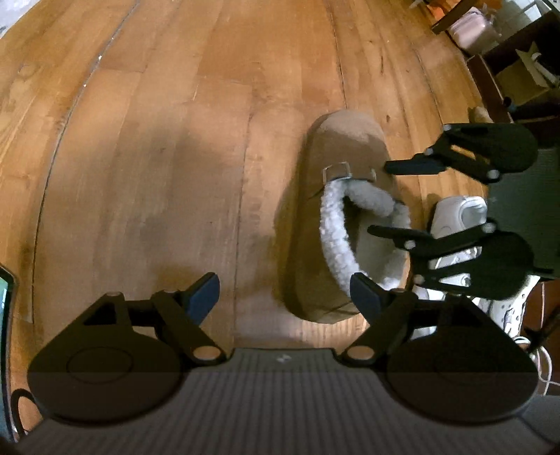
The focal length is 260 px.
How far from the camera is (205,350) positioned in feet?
0.20

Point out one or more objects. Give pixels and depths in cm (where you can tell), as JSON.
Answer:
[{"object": "tan slipper", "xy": [345, 196]}, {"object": "white sneaker", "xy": [459, 224], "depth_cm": 29.7}, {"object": "wooden floor", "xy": [175, 158], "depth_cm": 22.5}]

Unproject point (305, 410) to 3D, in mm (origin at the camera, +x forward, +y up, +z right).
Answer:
(43, -39, 4)

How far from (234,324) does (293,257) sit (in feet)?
0.28

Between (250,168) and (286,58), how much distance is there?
0.596 feet

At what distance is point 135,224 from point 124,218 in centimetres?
1.1

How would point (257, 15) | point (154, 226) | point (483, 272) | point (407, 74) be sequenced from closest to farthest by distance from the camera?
1. point (483, 272)
2. point (154, 226)
3. point (257, 15)
4. point (407, 74)

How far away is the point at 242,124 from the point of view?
0.26 m

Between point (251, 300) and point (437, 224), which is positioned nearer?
point (251, 300)

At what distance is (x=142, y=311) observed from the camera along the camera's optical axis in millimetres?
80

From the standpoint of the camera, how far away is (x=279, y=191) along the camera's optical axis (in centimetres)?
26.3

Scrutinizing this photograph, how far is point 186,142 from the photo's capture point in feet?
0.76

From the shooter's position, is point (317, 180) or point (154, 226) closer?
point (154, 226)

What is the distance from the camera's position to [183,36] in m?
0.25

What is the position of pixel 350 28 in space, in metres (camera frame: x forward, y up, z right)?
(0.399, 0.379, 0.129)

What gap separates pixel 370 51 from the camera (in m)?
0.40

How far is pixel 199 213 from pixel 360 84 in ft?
1.03

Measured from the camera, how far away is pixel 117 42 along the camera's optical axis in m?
0.21
